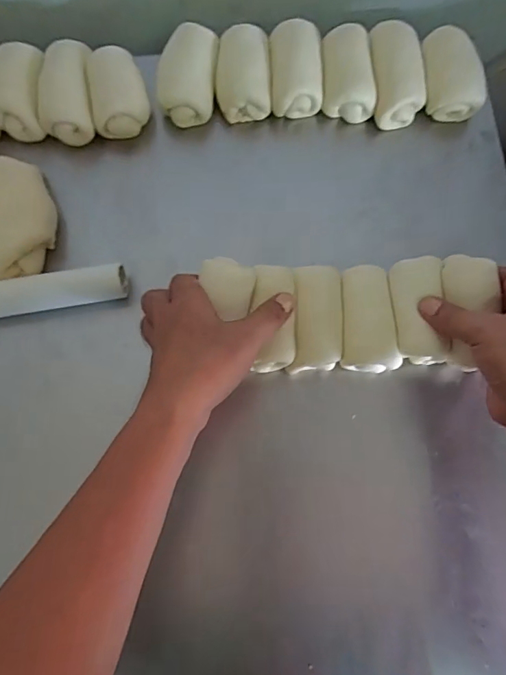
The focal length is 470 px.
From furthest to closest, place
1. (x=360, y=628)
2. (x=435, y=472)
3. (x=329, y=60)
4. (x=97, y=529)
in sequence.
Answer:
(x=329, y=60)
(x=435, y=472)
(x=360, y=628)
(x=97, y=529)

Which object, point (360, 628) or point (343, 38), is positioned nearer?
point (360, 628)

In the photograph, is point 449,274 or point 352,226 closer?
point 449,274

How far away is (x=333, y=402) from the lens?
0.437 m

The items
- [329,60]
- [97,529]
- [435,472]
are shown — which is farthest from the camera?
[329,60]

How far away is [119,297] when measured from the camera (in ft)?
1.399

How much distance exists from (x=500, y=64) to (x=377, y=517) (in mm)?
587

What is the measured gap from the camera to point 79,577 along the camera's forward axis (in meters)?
0.238

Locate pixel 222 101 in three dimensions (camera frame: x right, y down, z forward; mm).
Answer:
(-30, -236, 467)

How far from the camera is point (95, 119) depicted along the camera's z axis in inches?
17.99

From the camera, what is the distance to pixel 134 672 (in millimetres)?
382

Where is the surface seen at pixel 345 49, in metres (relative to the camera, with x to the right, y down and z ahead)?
(0.091, -0.283, 0.460)

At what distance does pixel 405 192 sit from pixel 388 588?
0.364 metres

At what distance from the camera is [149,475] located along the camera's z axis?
275 millimetres

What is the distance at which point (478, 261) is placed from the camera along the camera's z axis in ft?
1.274

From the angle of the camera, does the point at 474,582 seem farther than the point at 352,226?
No

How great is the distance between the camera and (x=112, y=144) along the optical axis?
1.605ft

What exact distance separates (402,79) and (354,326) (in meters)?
0.254

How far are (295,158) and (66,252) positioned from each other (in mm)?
250

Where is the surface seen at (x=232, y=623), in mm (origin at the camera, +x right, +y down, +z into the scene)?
(-17, 238, 390)

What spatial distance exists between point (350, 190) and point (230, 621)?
0.412m

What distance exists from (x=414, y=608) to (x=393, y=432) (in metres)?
0.142

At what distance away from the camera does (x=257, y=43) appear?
45.3cm
